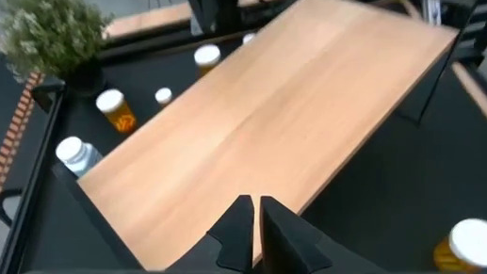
- What depth does the camera see the white bottle @ (77,153) at, in centimeters? Round it.
- 44 centimetres.
- What's the lateral misalignment of the white bottle @ (77,153) relative to the jaws, in centimeters? Round it.
- 23 centimetres to the left.
